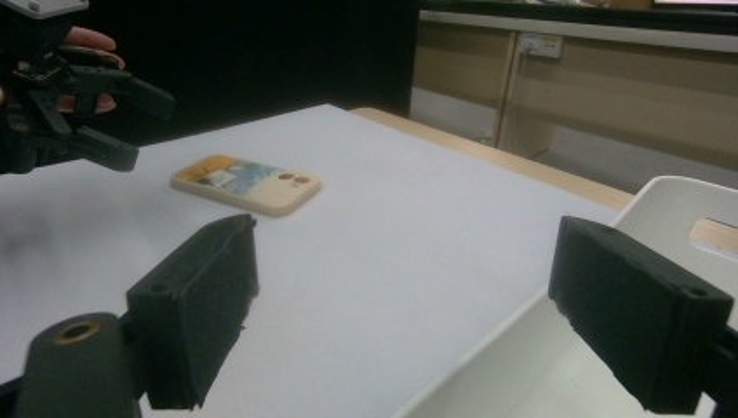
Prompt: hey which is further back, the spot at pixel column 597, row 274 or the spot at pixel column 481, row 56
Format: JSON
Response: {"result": "spot at pixel column 481, row 56"}

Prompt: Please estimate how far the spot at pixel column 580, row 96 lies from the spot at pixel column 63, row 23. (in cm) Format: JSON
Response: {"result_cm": 168.6}

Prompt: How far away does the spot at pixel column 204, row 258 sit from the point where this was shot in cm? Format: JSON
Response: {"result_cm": 7.1}

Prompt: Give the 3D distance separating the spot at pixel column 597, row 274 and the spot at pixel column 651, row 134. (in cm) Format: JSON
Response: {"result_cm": 168.7}

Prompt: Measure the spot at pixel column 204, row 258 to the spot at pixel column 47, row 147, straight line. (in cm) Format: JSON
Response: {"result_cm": 28.0}

